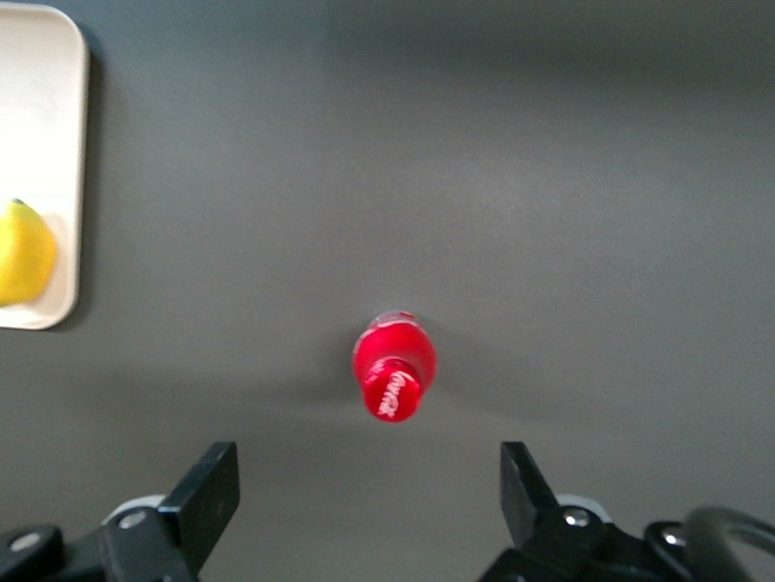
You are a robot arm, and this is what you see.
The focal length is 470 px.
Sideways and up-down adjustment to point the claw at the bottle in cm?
You'd go 0.6 centimeters right and 0.4 centimeters up.
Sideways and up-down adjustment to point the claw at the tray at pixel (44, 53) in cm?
You'd go 28.4 centimeters left and 22.1 centimeters up.
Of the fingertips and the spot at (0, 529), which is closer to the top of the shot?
The fingertips are closer to the top edge than the spot at (0, 529).
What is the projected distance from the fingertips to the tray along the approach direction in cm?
26.2 centimeters forward.
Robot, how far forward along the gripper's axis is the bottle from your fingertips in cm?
6.1 centimeters.
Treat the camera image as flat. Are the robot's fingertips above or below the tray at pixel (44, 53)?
The robot's fingertips appear below the tray at pixel (44, 53) in the camera image.
